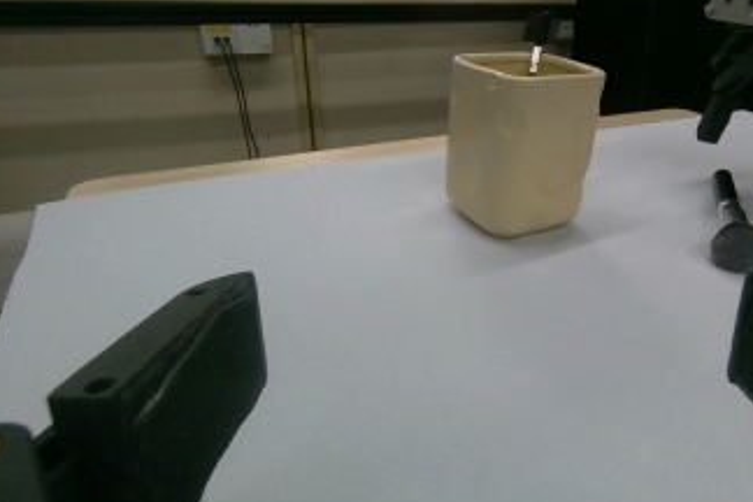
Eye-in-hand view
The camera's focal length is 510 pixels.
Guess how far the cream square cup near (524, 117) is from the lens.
29.9 cm
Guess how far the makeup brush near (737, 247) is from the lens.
32.1 cm
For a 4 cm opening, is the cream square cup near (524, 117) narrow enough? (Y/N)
N
